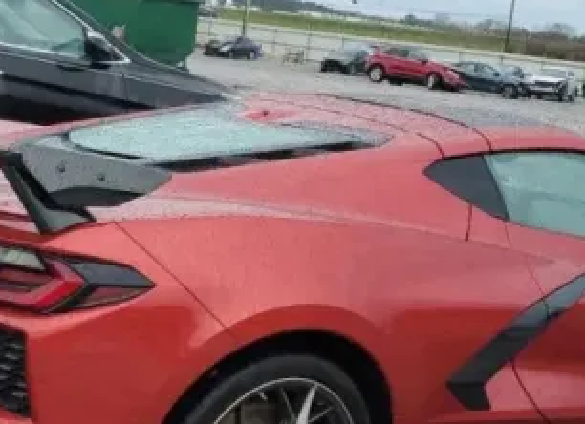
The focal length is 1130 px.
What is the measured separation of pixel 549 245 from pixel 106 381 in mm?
1667

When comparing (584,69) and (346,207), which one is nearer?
(346,207)

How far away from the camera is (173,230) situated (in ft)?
9.22

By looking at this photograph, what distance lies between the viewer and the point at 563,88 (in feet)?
154

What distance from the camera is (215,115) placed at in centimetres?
393

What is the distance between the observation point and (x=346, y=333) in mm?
3031

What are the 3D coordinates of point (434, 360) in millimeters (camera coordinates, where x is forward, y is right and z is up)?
(3287, 416, -433)

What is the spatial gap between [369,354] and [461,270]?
17.9 inches

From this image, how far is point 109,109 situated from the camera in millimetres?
6887

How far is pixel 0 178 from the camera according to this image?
3078 millimetres

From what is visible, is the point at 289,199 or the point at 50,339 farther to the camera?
the point at 289,199

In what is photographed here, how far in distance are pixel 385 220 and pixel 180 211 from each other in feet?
2.19

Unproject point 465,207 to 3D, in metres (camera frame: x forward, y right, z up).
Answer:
(3.50, 0.53, 0.01)

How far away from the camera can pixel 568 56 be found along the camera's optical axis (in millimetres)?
71789

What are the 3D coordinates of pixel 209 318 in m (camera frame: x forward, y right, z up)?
(2.75, -0.20, -0.26)

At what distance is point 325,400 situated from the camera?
10.1 feet

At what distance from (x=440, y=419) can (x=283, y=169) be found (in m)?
0.89

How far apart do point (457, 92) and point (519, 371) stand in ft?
142

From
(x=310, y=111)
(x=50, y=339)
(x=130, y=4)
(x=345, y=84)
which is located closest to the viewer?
(x=50, y=339)

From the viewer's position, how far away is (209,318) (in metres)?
2.75

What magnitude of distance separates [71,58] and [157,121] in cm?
317

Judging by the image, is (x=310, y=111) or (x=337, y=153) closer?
(x=337, y=153)

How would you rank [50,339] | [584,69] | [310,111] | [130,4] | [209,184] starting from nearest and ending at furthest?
1. [50,339]
2. [209,184]
3. [310,111]
4. [130,4]
5. [584,69]
